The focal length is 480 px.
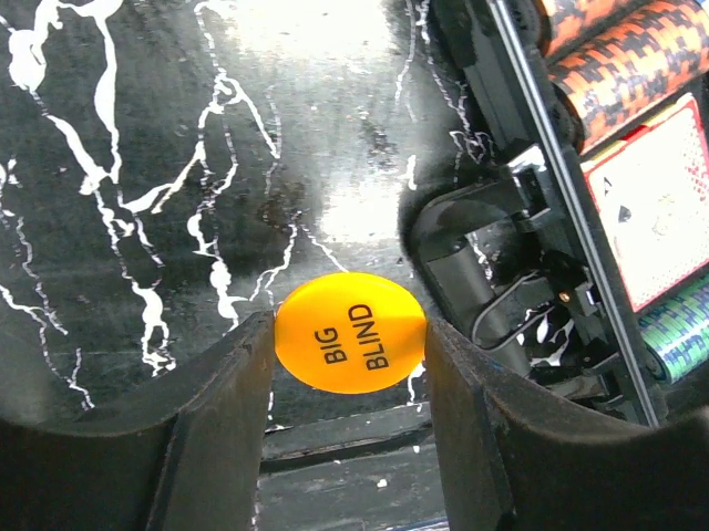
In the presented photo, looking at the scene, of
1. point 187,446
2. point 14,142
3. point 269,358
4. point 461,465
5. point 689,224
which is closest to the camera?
point 187,446

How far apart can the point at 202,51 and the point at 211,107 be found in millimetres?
22

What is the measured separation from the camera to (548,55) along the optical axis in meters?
0.187

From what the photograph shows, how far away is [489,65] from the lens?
187mm

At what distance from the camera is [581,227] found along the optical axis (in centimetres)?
20.1

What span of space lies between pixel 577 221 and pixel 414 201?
0.241 feet

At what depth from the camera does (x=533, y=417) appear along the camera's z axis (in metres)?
0.073

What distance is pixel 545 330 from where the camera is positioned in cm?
27.9

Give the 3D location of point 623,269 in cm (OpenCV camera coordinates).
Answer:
(13.6, 0.2, 24.0)

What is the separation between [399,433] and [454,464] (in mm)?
199

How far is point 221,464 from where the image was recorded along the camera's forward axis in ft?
0.279

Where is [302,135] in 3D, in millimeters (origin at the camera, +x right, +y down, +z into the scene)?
(-23, -57, 211)

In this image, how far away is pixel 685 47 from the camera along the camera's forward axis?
190mm

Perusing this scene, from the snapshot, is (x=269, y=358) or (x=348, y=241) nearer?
(x=269, y=358)

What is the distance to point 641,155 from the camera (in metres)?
0.223

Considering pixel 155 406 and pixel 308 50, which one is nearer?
pixel 155 406

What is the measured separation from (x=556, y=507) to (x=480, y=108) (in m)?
0.202

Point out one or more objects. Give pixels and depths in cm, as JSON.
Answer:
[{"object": "hard black case", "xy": [454, 249], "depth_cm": 22.3}]
